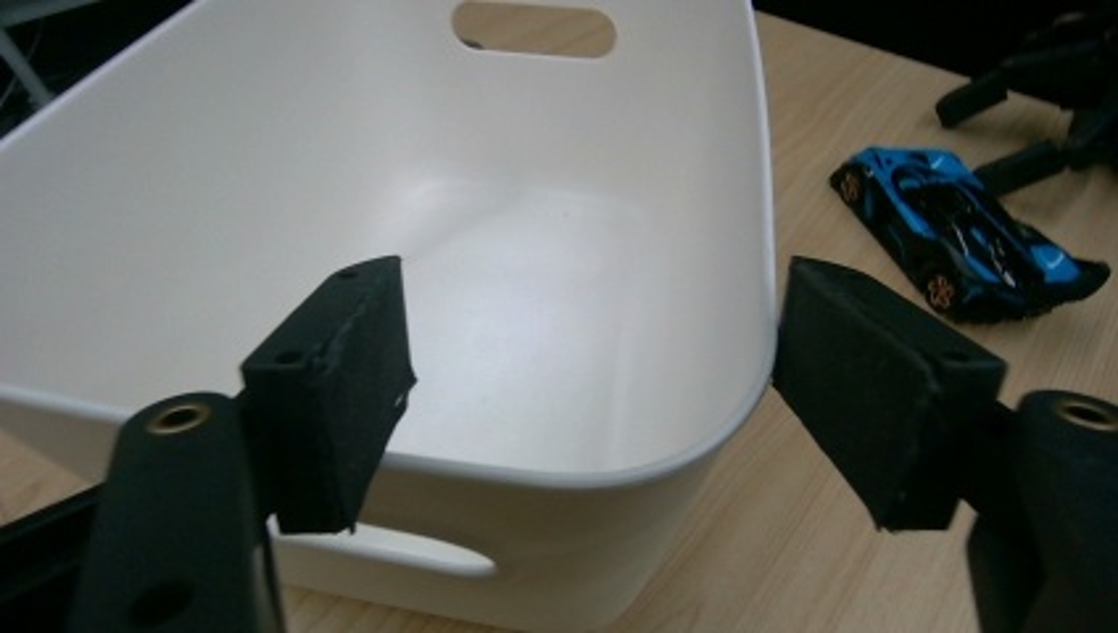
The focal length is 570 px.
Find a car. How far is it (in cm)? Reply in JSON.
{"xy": [992, 272], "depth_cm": 27.9}
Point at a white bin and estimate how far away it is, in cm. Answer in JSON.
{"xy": [296, 141], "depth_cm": 26.5}
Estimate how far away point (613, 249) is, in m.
0.311
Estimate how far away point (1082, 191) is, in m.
0.361
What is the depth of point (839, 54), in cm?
47.7
